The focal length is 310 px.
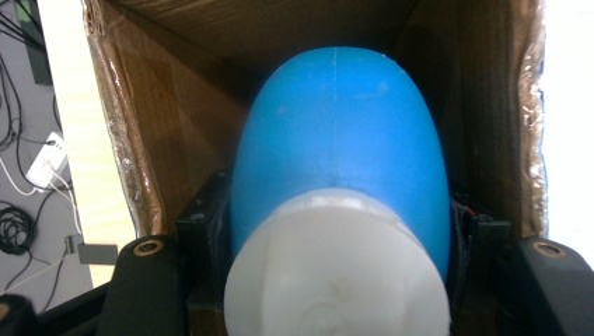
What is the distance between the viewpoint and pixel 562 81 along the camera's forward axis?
0.199m

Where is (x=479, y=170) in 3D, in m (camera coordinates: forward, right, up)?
(0.077, 0.046, 0.000)

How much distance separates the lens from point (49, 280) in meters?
1.165

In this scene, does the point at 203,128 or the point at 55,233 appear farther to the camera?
the point at 55,233

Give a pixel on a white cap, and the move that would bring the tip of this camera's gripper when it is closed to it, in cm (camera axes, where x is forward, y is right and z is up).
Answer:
(336, 270), offset (-6.1, -0.3, -1.0)

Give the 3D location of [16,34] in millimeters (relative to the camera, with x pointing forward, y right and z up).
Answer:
(1035, -960, 459)

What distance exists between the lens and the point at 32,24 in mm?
995

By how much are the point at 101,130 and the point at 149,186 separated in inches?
10.03

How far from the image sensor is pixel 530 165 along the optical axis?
0.064 metres

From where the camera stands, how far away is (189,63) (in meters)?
0.114

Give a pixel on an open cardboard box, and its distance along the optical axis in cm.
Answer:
(174, 126), 10.0 cm

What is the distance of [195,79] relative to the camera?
0.117 meters

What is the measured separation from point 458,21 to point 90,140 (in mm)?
320

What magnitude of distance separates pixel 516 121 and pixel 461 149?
0.021 metres

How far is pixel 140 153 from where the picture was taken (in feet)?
0.273

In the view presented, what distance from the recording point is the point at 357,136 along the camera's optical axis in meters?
0.068

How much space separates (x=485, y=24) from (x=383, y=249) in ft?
0.212

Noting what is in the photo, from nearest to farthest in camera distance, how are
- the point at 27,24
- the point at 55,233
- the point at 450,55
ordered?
the point at 450,55 < the point at 27,24 < the point at 55,233

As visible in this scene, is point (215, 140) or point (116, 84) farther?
point (215, 140)
